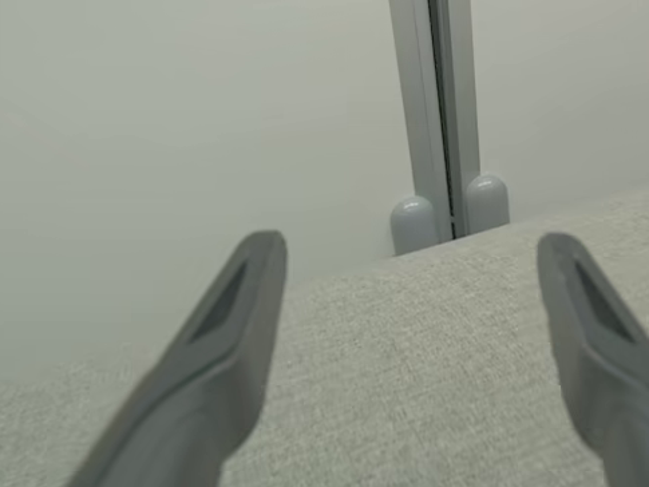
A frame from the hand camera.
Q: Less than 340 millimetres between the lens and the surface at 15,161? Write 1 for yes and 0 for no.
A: 0
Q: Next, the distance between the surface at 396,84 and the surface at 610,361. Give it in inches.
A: 17.7 inches
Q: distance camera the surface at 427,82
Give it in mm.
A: 504 millimetres
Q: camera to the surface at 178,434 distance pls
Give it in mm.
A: 75 millimetres
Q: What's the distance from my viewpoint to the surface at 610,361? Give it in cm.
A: 7.1 centimetres
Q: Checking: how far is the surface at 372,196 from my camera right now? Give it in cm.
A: 53.4 centimetres
